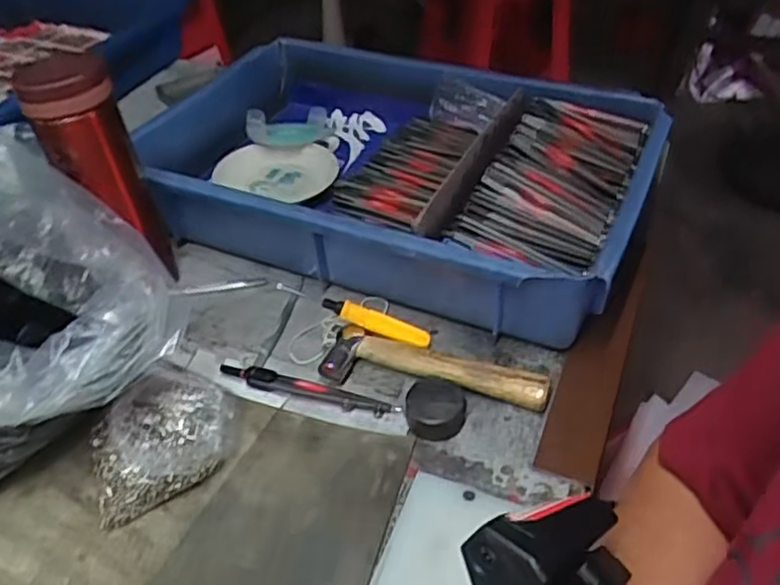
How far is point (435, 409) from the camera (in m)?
0.452
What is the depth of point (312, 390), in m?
0.484
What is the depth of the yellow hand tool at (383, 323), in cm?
51.4
